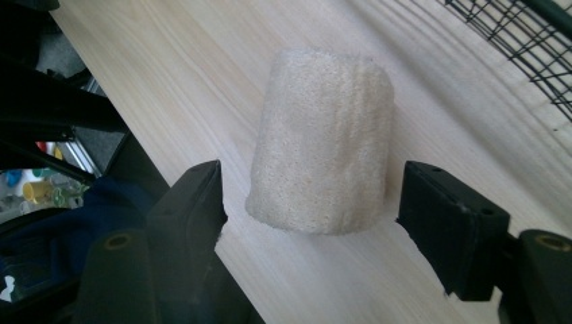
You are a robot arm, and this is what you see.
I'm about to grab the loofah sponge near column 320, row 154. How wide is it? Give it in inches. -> 2 inches
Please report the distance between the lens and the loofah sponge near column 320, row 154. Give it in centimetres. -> 12 centimetres
